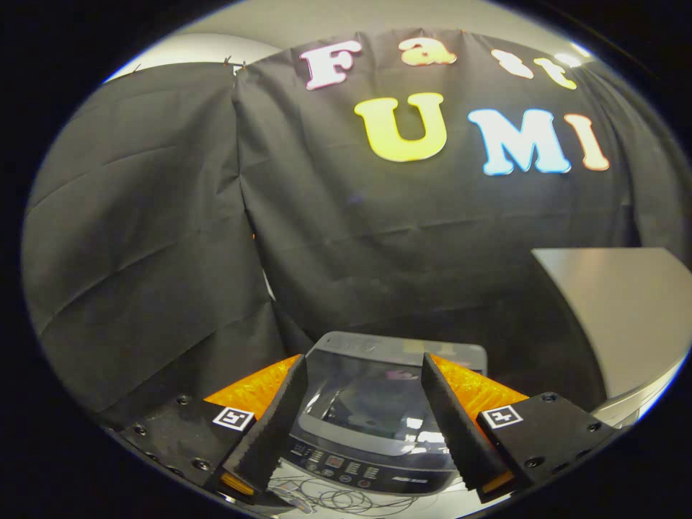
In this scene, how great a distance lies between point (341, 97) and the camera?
0.556 m

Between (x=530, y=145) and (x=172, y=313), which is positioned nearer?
(x=530, y=145)

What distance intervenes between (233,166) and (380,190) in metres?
0.477

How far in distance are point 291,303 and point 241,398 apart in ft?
2.202

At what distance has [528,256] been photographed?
20.95 inches

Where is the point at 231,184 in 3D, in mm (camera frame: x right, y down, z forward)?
(-370, -275, 656)

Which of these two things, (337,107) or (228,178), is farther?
(228,178)

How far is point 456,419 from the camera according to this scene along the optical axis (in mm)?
69

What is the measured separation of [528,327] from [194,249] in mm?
1131

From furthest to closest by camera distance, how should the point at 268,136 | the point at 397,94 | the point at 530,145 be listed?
the point at 268,136 → the point at 397,94 → the point at 530,145

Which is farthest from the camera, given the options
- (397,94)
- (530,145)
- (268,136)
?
(268,136)

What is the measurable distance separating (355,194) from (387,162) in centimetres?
13.9

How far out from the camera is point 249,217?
0.683m

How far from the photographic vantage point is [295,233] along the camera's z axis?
0.693 metres

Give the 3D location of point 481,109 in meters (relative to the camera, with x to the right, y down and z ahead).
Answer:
(0.372, -0.511, 0.461)

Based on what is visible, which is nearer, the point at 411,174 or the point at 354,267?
the point at 411,174

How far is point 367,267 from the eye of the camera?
0.695 meters

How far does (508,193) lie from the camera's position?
0.516 metres

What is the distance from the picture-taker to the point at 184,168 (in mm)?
643

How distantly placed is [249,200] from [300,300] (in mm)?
395

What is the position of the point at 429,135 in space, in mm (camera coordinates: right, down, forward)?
(224, -404, 545)

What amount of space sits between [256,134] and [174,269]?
1.796 ft

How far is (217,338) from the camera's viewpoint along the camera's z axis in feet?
2.214
